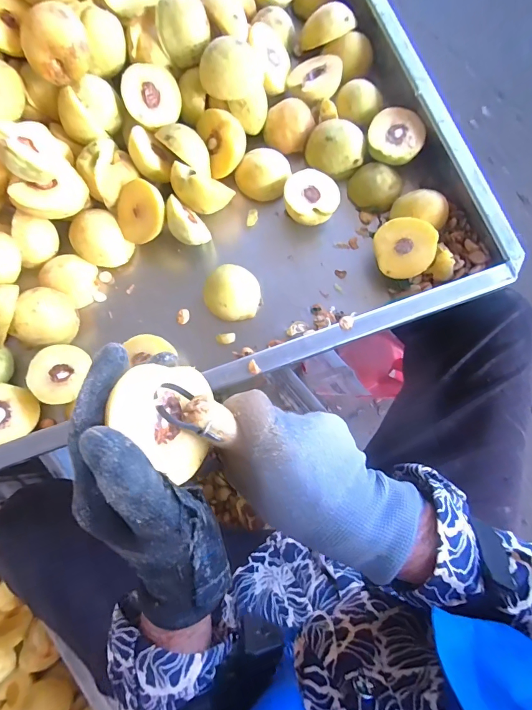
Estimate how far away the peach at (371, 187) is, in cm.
45.8
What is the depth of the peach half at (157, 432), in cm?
22.6
